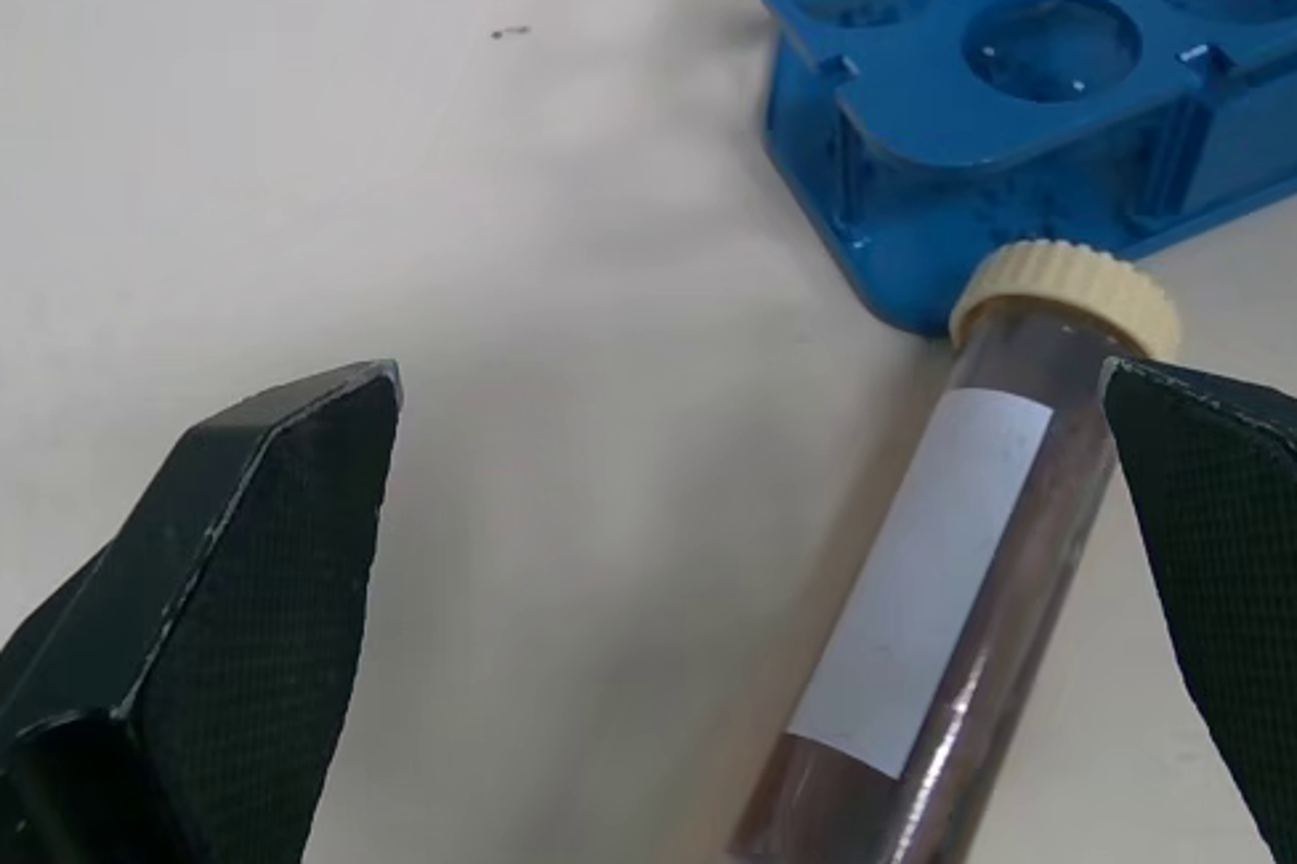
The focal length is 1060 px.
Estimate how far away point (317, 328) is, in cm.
21.3
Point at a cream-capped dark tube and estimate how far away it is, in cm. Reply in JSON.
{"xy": [857, 830], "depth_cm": 12.0}
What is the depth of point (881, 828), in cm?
12.0
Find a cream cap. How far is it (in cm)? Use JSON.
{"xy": [1069, 275], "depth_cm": 15.5}
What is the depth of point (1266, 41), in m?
0.16
